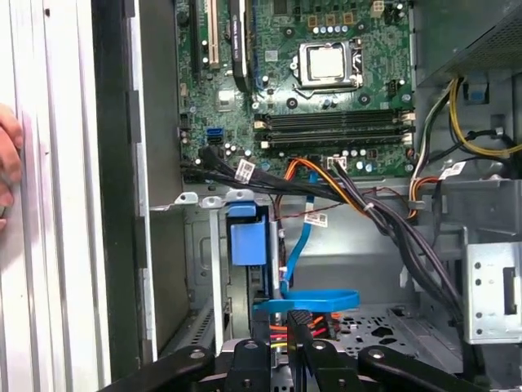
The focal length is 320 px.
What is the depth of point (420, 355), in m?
0.261
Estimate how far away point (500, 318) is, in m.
0.193
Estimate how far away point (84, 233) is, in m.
0.377
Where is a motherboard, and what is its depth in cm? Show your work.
Pixel: (285, 79)
Opposite edges: (179, 89), (412, 89)
Span in the image = 412 − 179 = 233 px
True span ≈ 24.5 cm
Depth = focal length × true span / span in the image = 320 × 24.5 / 233 = 33.6 cm
